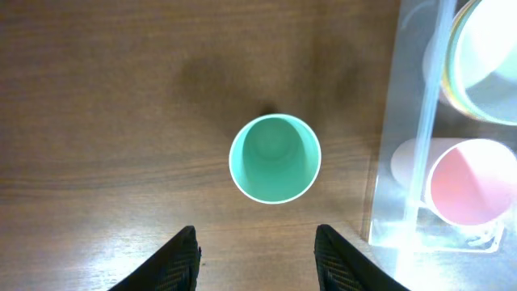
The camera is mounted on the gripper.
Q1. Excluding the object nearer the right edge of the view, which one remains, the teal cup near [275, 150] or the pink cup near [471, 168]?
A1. the teal cup

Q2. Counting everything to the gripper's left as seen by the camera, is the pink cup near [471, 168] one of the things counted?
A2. no

